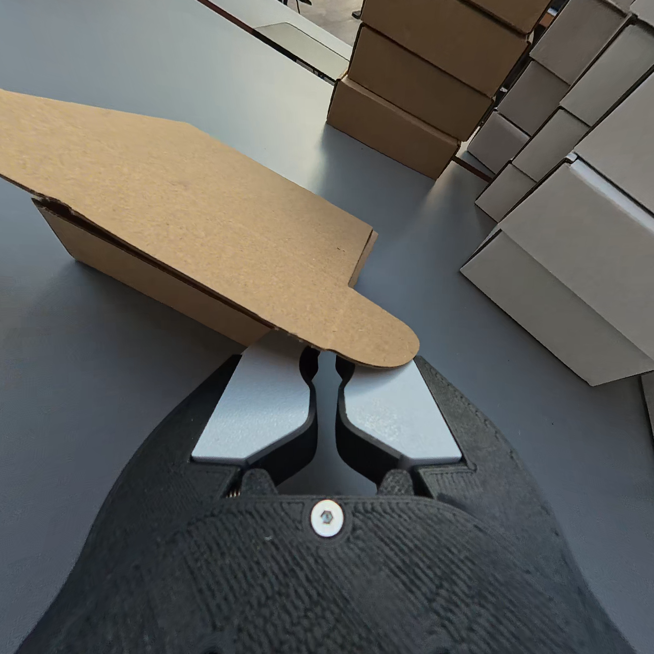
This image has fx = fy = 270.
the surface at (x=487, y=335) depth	23.4 cm.
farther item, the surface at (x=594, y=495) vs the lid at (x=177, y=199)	The surface at (x=594, y=495).
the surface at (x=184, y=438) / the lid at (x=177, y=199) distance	8.7 cm.
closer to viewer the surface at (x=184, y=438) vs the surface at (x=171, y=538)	The surface at (x=171, y=538).
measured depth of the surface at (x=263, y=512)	5.0 cm.
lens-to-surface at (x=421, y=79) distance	27.9 cm.
